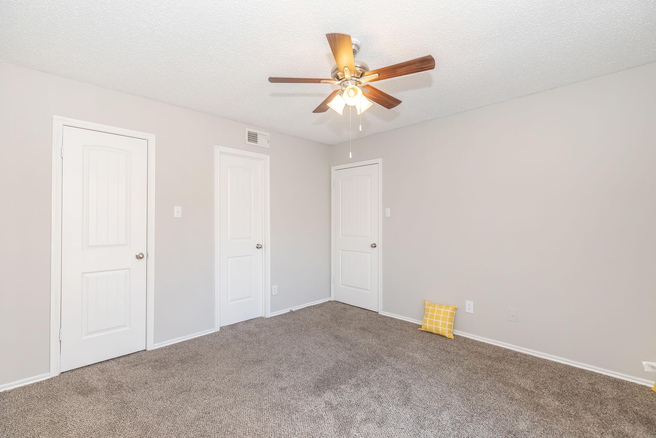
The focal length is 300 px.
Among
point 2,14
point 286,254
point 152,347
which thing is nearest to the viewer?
point 2,14

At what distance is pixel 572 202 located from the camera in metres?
2.58

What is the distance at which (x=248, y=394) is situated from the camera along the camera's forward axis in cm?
217

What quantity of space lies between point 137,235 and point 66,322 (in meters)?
0.87

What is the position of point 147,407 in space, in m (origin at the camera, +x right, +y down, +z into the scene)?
(-1.22, 1.27, 2.01)

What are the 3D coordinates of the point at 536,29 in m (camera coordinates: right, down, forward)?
(1.31, -1.19, 1.87)

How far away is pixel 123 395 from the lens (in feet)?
7.06

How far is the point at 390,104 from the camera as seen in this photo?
7.34 feet

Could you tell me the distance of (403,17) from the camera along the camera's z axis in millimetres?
1750

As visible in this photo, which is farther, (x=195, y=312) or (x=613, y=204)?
(x=195, y=312)

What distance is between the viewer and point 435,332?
3264 mm

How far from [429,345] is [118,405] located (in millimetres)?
2636

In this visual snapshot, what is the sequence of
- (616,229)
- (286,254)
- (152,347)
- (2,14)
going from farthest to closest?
1. (286,254)
2. (152,347)
3. (616,229)
4. (2,14)

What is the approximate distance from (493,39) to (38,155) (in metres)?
3.48

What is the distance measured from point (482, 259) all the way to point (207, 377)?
2.82 m

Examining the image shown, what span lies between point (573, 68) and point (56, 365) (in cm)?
474

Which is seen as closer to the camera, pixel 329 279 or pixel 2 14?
pixel 2 14

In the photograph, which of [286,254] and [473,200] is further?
[286,254]

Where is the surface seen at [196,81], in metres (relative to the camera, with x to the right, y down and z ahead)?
(-1.13, -1.18, 2.57)

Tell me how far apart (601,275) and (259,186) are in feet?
11.6

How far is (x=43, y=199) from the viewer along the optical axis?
2.37m

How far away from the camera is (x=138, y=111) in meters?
2.84

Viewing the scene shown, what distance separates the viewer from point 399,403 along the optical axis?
2.05m
